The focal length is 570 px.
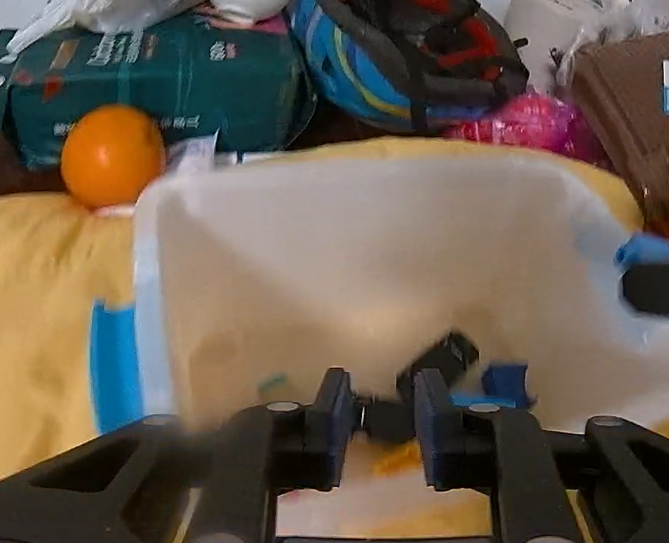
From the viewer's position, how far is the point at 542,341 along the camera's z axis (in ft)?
1.228

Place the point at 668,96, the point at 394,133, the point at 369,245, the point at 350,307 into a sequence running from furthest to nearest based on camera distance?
the point at 394,133 > the point at 668,96 > the point at 350,307 > the point at 369,245

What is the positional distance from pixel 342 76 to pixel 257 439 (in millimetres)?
445

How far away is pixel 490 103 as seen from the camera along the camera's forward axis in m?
0.511

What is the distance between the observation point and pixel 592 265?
32.6 cm

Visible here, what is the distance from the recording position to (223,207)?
29.3cm

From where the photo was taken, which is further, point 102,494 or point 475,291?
point 475,291

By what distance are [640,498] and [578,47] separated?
21.10 inches

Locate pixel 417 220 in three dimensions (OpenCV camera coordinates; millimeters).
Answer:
(51, -31, 342)

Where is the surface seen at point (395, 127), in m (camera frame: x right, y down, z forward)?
(0.058, -0.138, 0.527)

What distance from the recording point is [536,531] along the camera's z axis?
0.206ft

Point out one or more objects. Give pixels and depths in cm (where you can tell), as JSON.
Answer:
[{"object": "green pack", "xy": [155, 88], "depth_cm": 43.8}, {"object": "yellow cloth", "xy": [4, 322], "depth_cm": 32.8}, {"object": "orange", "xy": [112, 155], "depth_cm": 40.2}, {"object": "blue helmet", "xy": [406, 35]}]

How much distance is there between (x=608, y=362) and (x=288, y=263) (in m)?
0.204

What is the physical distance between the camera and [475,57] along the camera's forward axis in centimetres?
57.7

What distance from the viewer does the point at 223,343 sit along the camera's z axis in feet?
1.216

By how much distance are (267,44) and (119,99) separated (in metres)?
0.142

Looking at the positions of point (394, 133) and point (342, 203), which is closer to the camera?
point (342, 203)

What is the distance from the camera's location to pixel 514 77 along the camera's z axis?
0.545 meters
